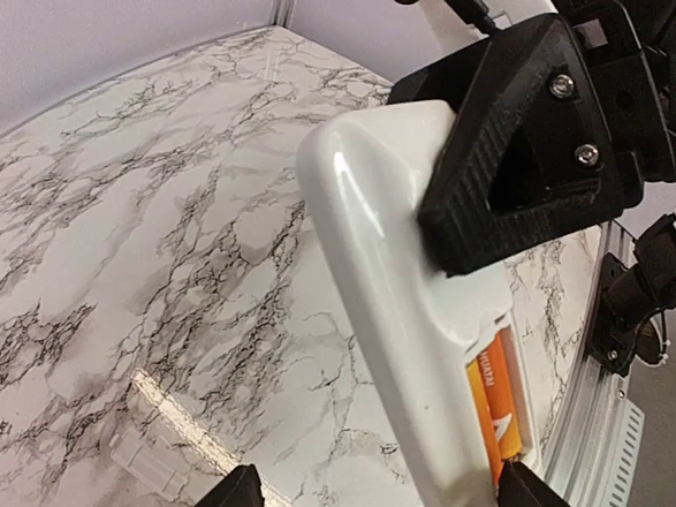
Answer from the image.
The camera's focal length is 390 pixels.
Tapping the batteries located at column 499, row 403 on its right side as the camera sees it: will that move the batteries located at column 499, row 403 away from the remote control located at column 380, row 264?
no

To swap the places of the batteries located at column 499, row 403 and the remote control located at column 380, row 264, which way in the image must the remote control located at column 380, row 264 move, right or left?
right

